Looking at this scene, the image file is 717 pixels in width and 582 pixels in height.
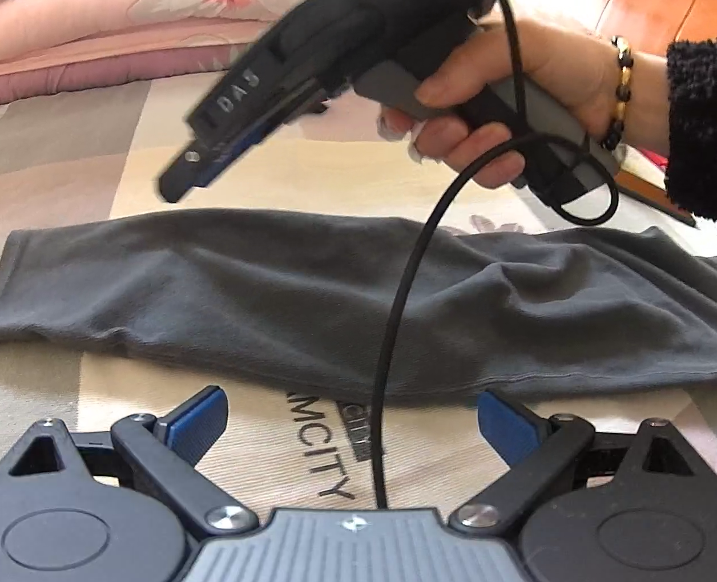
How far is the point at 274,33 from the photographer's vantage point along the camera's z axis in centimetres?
13.1

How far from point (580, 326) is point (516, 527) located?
20.9cm

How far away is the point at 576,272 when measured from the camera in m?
0.289

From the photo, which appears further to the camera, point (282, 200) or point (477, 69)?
point (282, 200)

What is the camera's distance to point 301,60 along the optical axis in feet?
0.440

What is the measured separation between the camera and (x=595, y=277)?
291mm

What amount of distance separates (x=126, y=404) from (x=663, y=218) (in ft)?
1.907

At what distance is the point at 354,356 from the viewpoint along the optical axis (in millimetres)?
203

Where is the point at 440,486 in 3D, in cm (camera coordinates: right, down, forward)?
(3.5, 8.3, 16.6)

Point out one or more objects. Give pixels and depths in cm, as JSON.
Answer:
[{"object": "folded quilt", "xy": [141, 9], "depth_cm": 42.7}, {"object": "grey garment", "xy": [335, 300], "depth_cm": 21.7}, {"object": "bed", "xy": [44, 147], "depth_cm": 33.8}]

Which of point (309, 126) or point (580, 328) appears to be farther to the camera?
point (309, 126)

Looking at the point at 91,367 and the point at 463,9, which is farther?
the point at 91,367

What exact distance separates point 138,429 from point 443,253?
22.1 centimetres

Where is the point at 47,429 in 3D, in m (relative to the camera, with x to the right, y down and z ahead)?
(-0.074, 0.033, 0.077)

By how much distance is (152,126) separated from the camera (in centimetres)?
39.1

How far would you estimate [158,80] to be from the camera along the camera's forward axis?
1.691 feet

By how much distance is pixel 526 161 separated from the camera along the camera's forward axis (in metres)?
0.181

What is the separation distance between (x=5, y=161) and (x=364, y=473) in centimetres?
44.5
